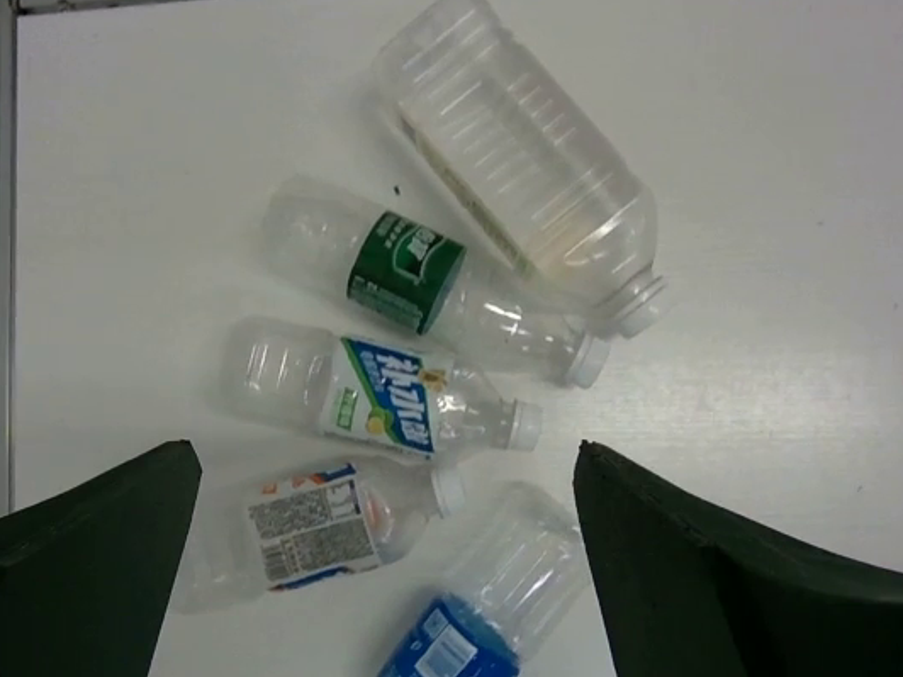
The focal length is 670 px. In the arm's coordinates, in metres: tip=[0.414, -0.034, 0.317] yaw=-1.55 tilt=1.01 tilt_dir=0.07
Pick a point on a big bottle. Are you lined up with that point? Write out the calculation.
Big bottle: at (521, 136)
Spot straight below the gripper: (435, 459)
Error right in the image ≈ 0.055 m
Error up in the image ≈ 0.184 m
Image right, in the arm's axes = (cos(yaw), sin(yaw)) = (cos(-1.55), sin(-1.55)) = (0.021, -1.000)
Image up, in the arm's axes = (-sin(yaw), cos(yaw)) = (1.000, 0.021)
Move = error right · image right + error up · image up = 0.055 · (0.021, -1.000) + 0.184 · (1.000, 0.021) = (0.185, -0.051) m
Target = tip + move = (0.414, -0.034) + (0.185, -0.051) = (0.599, -0.085) m
Length of the move = √(0.185² + (-0.051)²) = 0.192 m
Lined up (within 0.02 m)? 0.192 ≥ 0.02, so no
